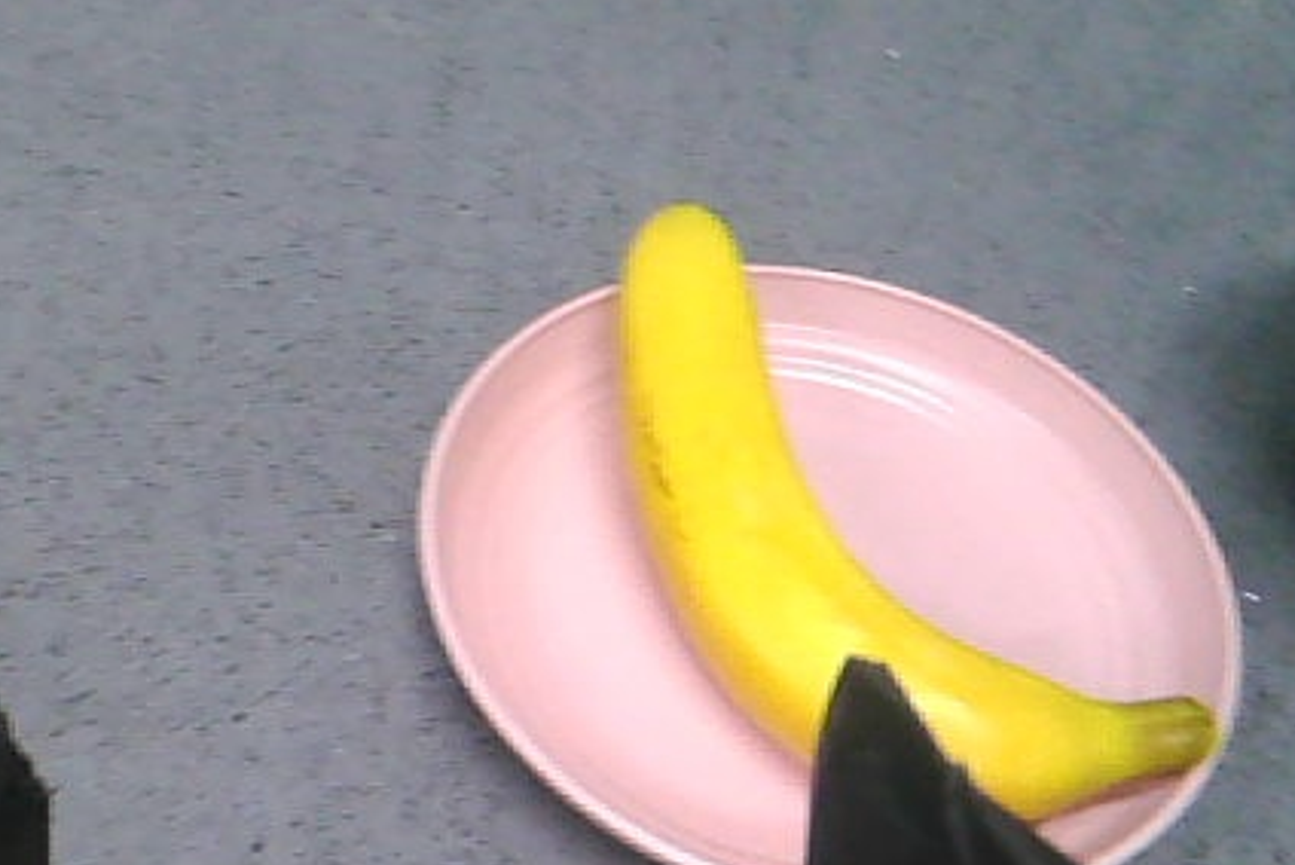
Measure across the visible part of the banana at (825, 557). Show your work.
True span: about 14.6 cm
Endpoints: (621, 352), (1071, 805)
Span in pixels = sqrt((1071 - 621)^2 + (805 - 352)^2) = 639 px
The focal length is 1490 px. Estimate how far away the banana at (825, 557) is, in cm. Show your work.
Distance from the camera = focal length * true span / span in pixels = 1490 * 14.6 / 639 = 34.0 cm
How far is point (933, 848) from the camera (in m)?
0.100
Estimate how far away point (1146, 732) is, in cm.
32.3
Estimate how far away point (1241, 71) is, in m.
0.559
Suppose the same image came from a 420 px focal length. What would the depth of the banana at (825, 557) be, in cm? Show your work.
Distance from the camera = focal length * true span / span in pixels = 420 * 14.6 / 639 = 9.6 cm
